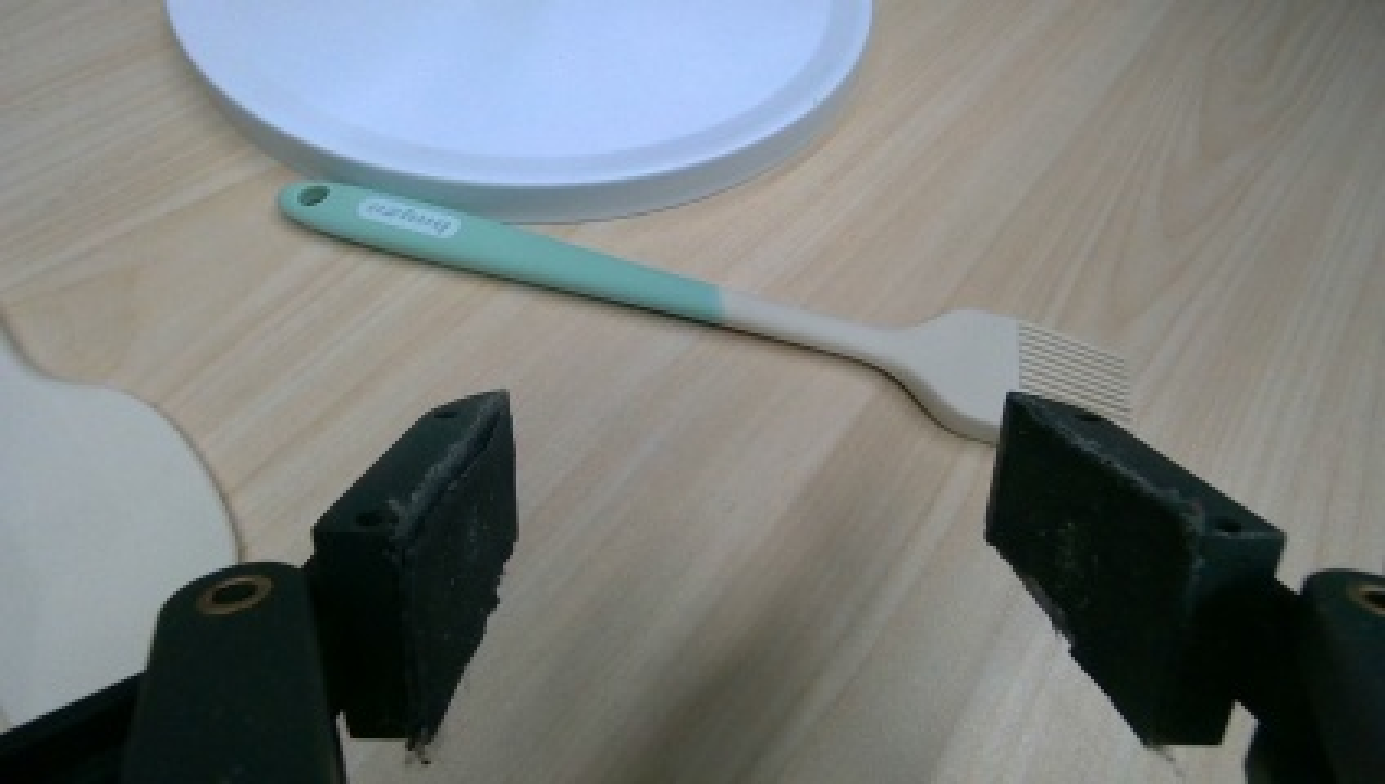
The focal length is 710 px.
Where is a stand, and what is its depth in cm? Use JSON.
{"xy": [540, 148], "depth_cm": 17.7}
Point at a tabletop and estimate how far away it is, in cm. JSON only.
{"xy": [687, 540], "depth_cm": 13.9}
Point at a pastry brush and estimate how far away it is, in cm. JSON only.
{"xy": [703, 302], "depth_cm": 16.1}
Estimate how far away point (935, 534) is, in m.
0.145
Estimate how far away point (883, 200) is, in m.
0.193
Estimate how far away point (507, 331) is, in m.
0.160
